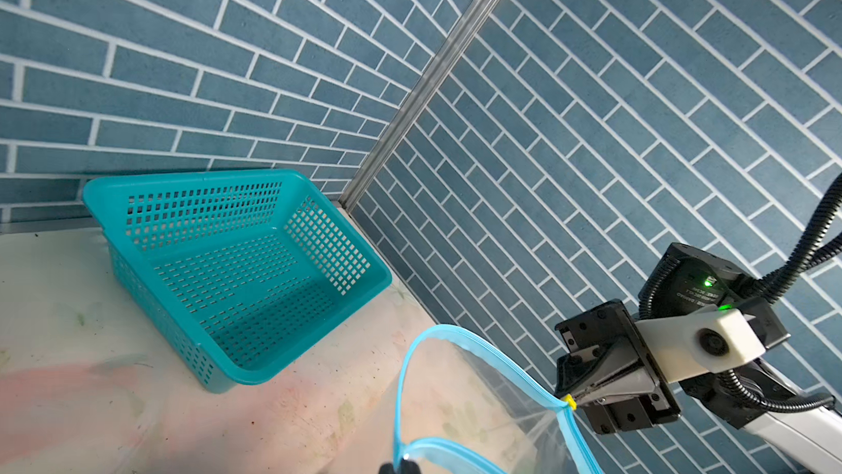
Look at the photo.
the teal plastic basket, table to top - 10.6cm.
